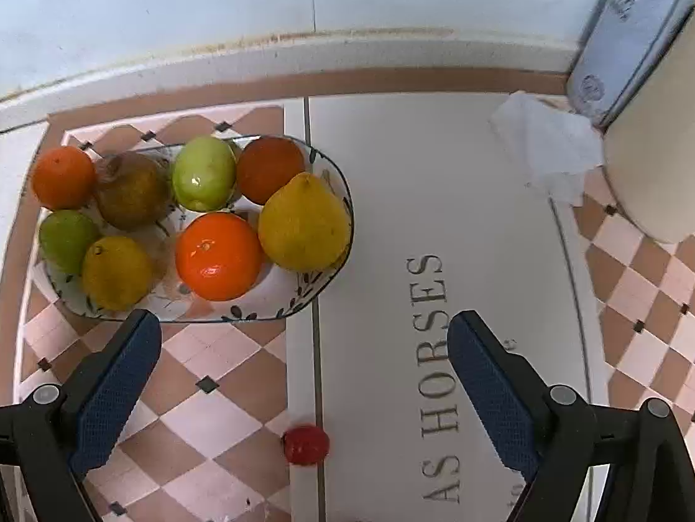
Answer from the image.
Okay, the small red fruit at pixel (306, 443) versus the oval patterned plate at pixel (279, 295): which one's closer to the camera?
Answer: the small red fruit
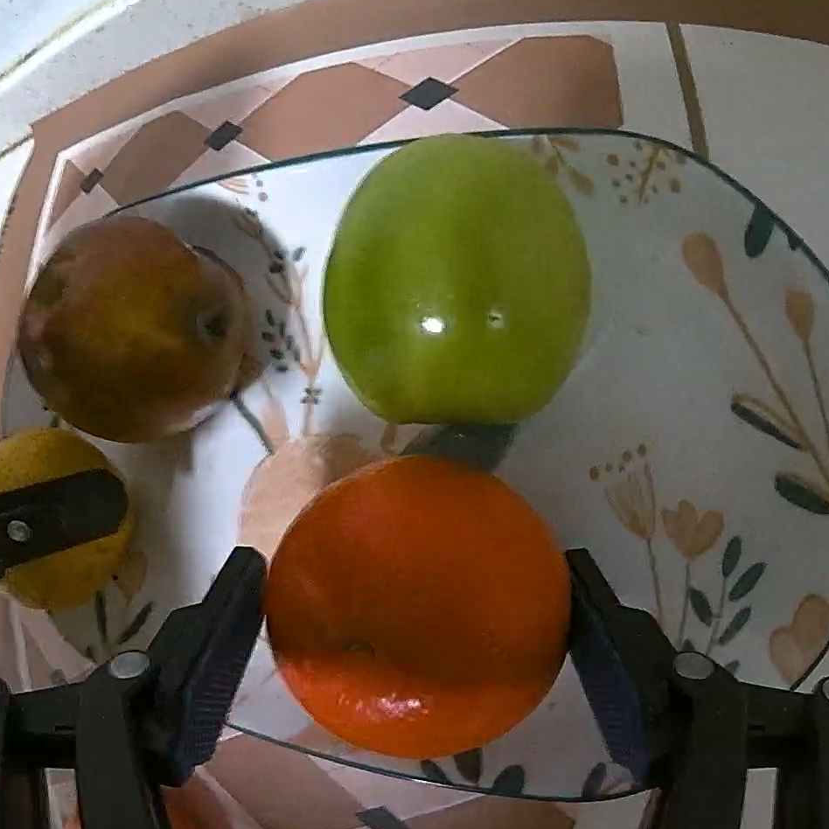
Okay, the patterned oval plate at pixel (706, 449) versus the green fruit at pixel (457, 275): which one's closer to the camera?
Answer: the green fruit
